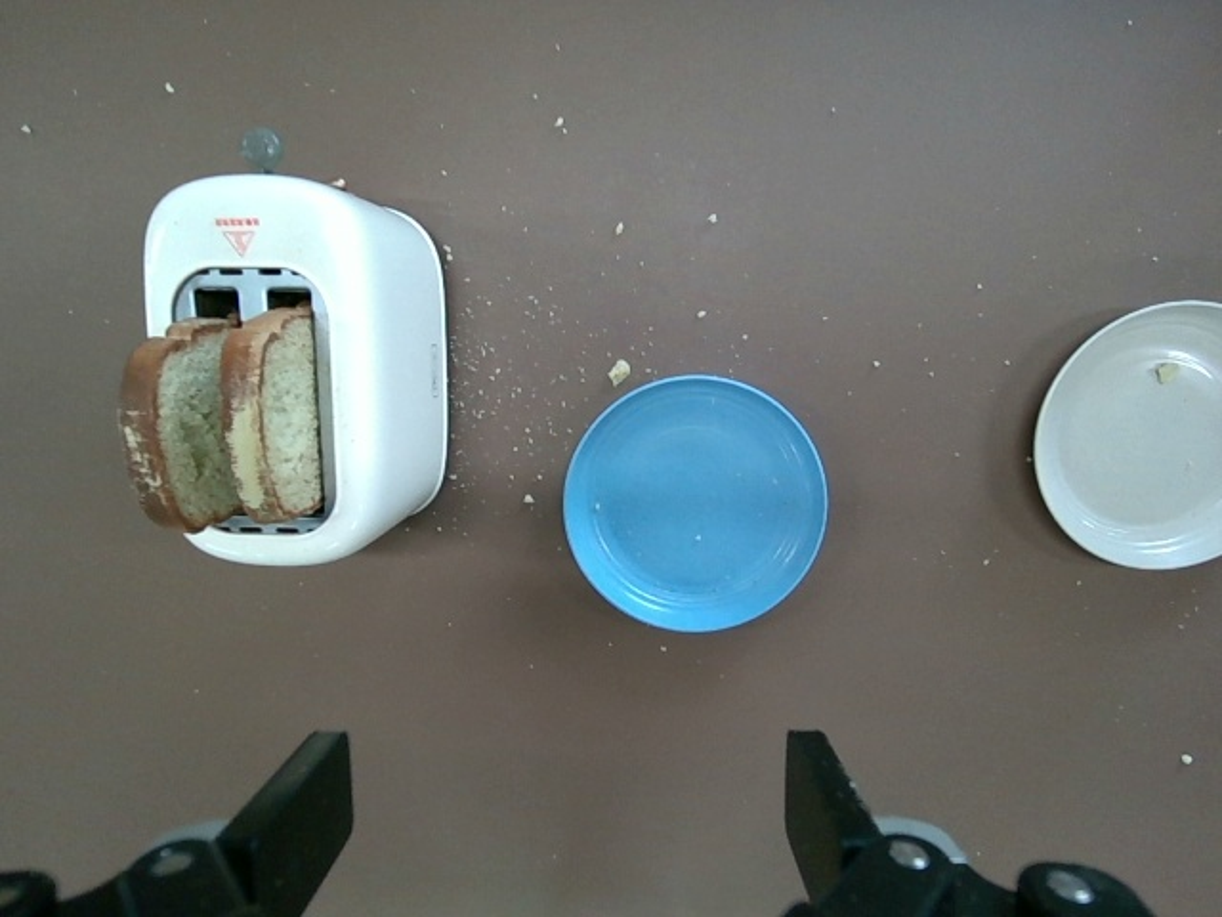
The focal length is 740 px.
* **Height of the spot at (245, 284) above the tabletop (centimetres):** 15.6
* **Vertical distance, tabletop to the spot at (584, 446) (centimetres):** 2.1
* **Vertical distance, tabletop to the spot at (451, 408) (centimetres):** 0.0
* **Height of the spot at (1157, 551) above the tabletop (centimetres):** 1.7
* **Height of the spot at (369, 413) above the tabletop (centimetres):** 15.1
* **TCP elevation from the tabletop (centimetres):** 41.5
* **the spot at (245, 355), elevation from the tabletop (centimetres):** 22.2
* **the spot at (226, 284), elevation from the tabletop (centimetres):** 15.6
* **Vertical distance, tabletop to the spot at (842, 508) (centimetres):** 0.0
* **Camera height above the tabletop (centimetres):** 56.4
